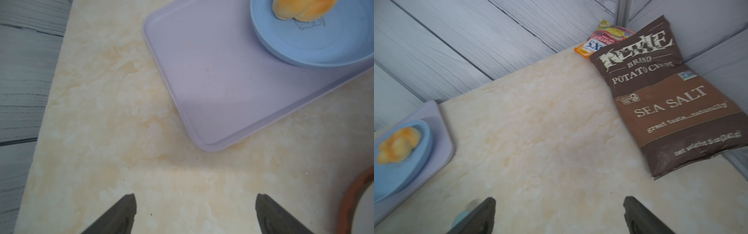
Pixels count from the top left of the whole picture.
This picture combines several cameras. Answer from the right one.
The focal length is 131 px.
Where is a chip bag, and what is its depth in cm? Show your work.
Pixel: (673, 105)
Opposite edges: (638, 31), (706, 159)
Size in the image = √((706 - 638)² + (159 - 31)²) = 145 px
Real size ≈ 25.1 cm
Distance from the camera = focal length · real size / size in the image = 131 · 25.1 / 145 = 22.7 cm
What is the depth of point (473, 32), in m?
0.345
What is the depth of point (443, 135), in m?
0.333
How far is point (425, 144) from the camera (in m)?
0.315
